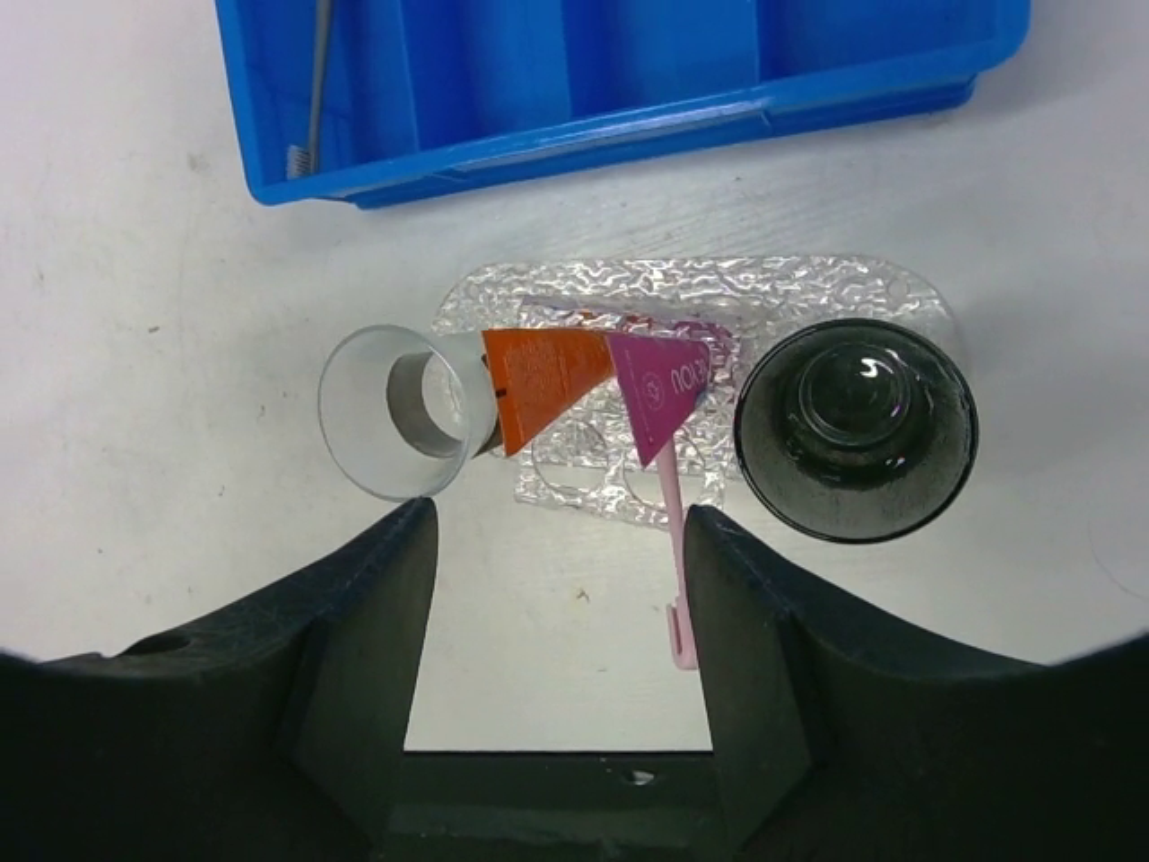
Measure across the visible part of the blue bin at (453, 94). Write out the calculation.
Real size ≈ 34.5 cm
Opposite edges: (234, 104), (957, 104)
Apparent size = 957 - 234 = 723 px
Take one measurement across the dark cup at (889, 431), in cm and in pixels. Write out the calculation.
Real size ≈ 8.1 cm
Opposite edges: (735, 431), (977, 431)
Apparent size = 977 - 735 = 242 px
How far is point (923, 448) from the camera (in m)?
0.279
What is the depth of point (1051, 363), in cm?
32.1
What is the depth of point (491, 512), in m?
0.449
